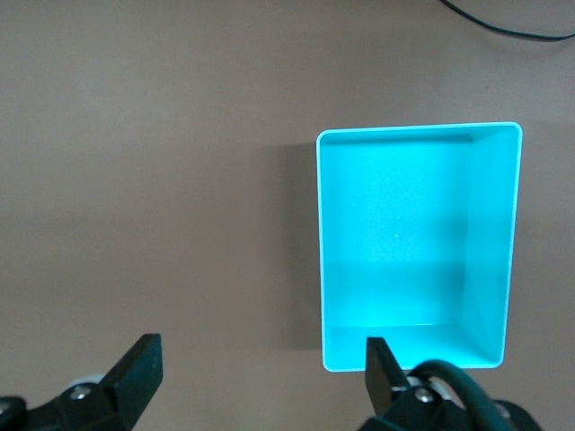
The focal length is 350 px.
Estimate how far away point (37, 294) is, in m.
0.568
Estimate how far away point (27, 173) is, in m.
0.530
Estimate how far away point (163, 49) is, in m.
0.491
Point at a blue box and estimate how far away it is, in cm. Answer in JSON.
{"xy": [418, 202], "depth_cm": 51.9}
